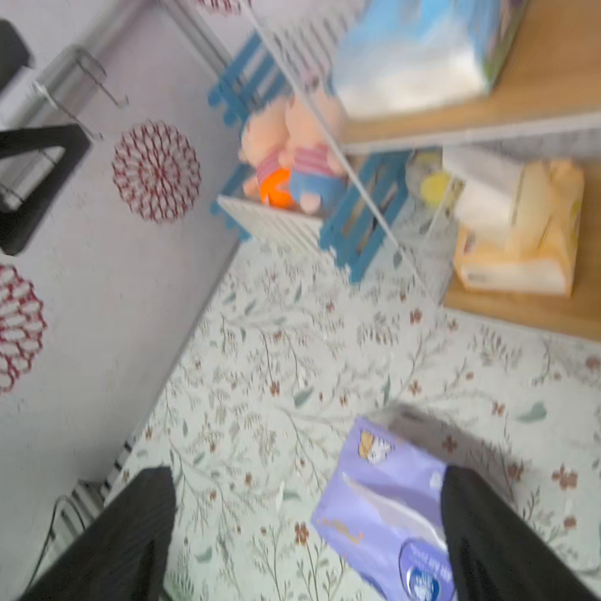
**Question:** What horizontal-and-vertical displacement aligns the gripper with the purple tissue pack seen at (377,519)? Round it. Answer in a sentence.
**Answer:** The lateral and vertical move bringing the gripper in line with the purple tissue pack seen at (377,519) is 6 cm to the right and 24 cm down.

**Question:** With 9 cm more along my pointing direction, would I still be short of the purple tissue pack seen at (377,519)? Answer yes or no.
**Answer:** Yes

